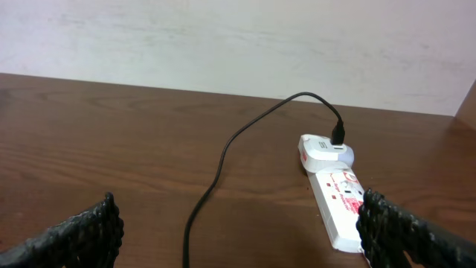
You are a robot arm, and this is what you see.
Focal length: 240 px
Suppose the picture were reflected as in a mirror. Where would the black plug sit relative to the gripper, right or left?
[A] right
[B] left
[B]
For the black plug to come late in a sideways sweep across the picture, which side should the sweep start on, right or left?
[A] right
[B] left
[B]
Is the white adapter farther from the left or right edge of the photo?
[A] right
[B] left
[B]
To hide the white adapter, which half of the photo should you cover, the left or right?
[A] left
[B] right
[B]
